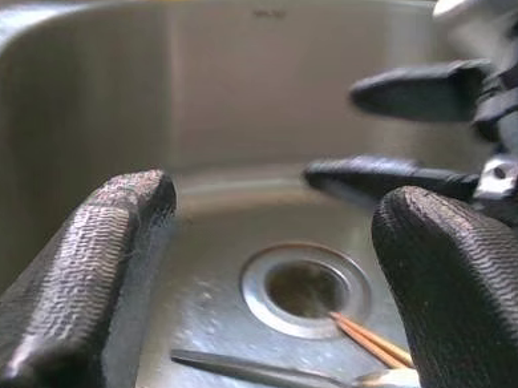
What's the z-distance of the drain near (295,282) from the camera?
~44.5cm
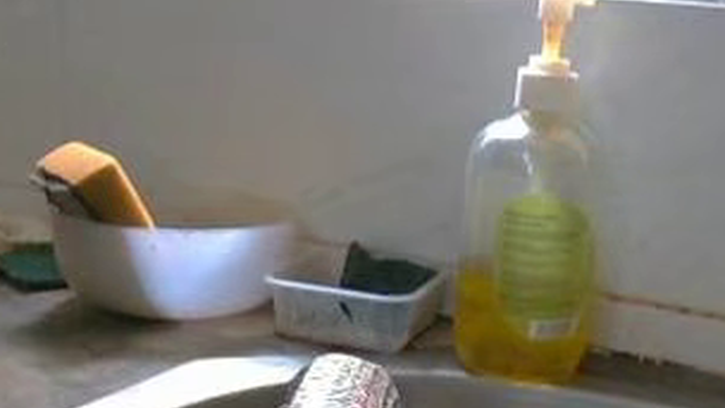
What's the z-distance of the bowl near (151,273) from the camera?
~48.2cm
